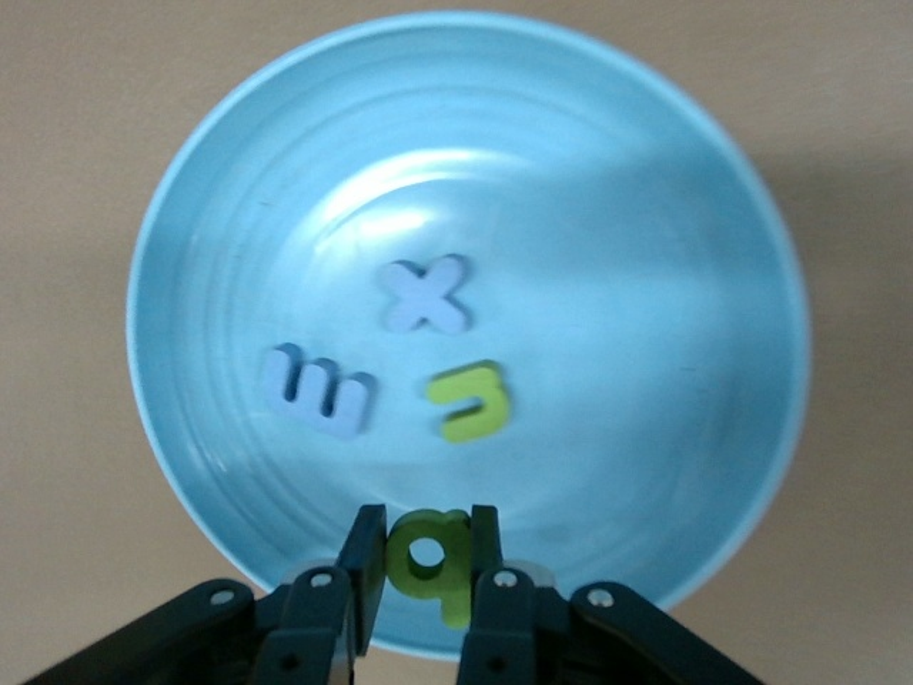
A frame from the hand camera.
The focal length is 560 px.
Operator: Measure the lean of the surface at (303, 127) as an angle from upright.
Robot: about 54 degrees
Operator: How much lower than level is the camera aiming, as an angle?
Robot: about 72 degrees
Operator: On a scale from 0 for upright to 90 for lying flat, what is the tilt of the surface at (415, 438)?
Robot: about 89 degrees
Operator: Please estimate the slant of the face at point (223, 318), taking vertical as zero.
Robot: about 66 degrees
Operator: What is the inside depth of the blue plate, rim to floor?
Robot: about 1.0 inches
